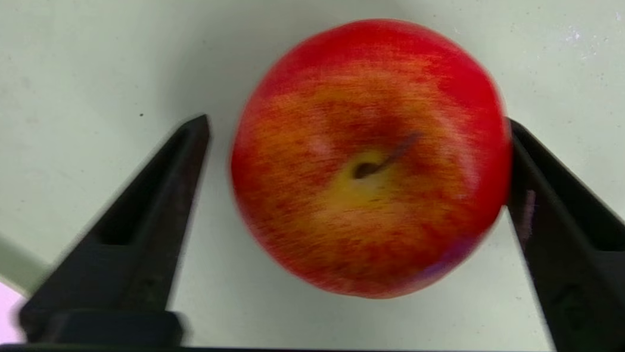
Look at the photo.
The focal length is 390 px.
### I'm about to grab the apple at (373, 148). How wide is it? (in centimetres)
6.7 centimetres

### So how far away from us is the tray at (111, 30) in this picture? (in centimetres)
15.6 centimetres

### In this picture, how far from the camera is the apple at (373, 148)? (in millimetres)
92 millimetres

